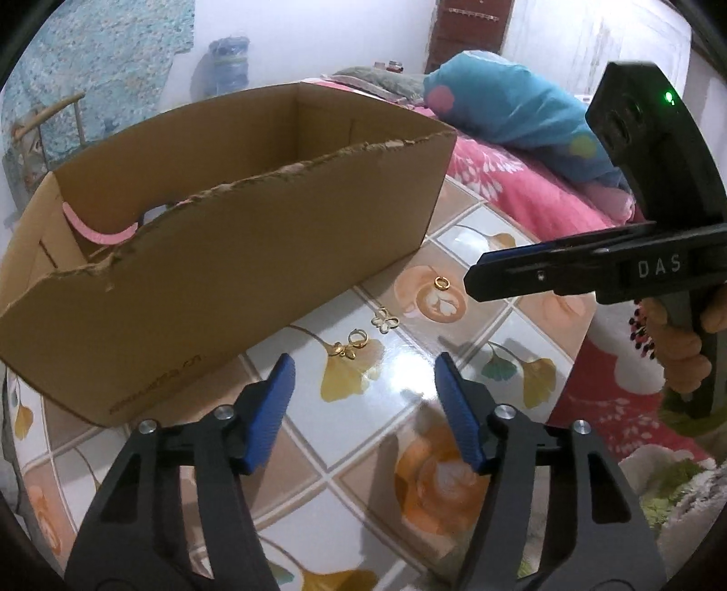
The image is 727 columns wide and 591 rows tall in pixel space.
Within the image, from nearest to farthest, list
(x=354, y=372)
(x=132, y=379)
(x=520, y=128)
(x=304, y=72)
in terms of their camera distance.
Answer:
(x=132, y=379) → (x=354, y=372) → (x=520, y=128) → (x=304, y=72)

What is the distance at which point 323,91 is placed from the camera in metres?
0.235

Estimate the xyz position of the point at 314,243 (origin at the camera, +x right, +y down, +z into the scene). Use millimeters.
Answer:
(-26, -23, 139)

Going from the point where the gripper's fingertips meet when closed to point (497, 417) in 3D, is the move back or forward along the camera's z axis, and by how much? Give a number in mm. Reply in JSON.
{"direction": "back", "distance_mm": 60}

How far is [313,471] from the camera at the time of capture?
0.392 feet

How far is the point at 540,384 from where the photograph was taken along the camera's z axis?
0.166 m

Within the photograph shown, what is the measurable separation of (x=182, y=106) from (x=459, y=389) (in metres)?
0.316

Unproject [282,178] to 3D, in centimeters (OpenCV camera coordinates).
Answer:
(-3.2, -4.3, 9.8)

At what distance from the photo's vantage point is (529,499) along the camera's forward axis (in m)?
0.041

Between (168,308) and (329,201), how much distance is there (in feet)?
0.284

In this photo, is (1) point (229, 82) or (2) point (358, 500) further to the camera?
(1) point (229, 82)

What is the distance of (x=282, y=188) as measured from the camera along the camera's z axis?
0.101 metres

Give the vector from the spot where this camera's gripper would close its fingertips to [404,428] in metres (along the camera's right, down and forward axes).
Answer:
(0.022, 0.042, 0.010)

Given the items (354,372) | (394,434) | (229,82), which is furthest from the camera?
(229,82)

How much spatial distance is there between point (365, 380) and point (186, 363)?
103 mm

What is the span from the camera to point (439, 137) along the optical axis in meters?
0.153

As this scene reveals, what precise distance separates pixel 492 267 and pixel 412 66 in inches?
120.23

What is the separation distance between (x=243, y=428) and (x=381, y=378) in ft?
0.338

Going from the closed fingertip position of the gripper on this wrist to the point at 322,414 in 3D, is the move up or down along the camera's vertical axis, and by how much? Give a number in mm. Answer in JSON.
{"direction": "down", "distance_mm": 34}

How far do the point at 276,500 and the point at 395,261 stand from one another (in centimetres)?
19.0

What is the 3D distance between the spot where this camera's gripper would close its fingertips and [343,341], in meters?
0.046

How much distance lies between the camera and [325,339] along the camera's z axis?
0.568 ft

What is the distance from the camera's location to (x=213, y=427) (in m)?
0.065

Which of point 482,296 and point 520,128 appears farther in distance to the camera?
point 520,128

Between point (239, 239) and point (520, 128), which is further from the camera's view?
point (520, 128)

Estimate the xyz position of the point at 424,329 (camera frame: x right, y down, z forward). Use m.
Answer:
(0.041, 0.027, 0.187)

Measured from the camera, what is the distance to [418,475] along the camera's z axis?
0.402 ft
